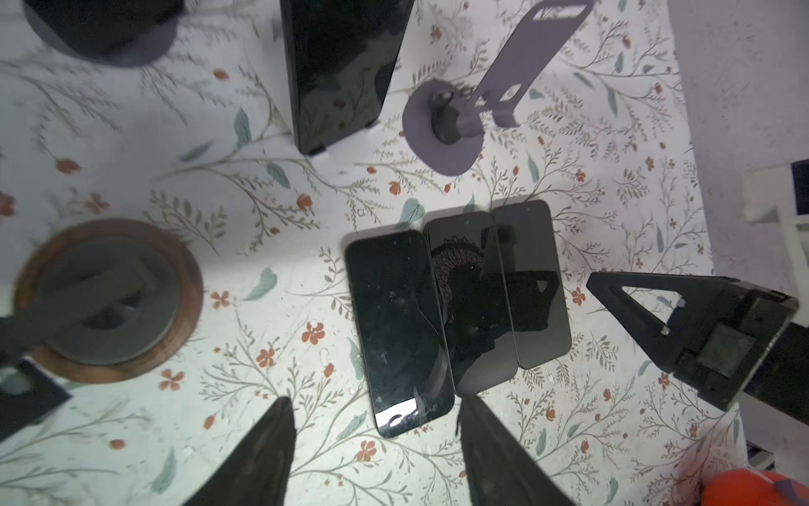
<question>Report the distance the round wood-rimmed stand at (110, 302) lies ahead of the fingertips along the gripper's heading. No need to be exact. Write numbers in words.</question>
<answer>Sixty-two millimetres</answer>
<question>Where is the round wood-rimmed stand at (110, 302) left-right relative to the gripper fingers, and how far? No need to be exact. Write numbers in words.</question>
<answer>Left: one hundred forty millimetres</answer>
